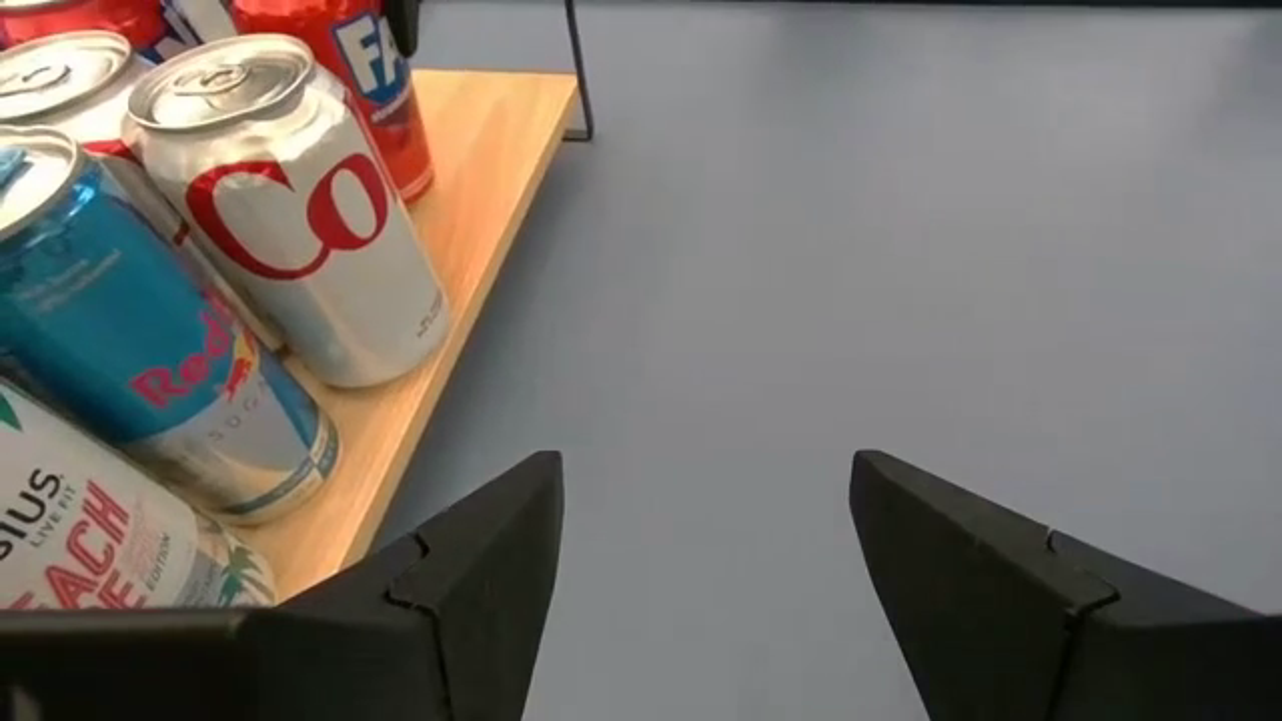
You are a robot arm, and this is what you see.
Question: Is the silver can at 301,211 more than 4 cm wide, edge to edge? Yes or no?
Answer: Yes

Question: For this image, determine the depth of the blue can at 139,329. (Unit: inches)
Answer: The depth is 6.5 in.

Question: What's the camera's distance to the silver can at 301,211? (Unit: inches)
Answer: Approximately 7.9 in.

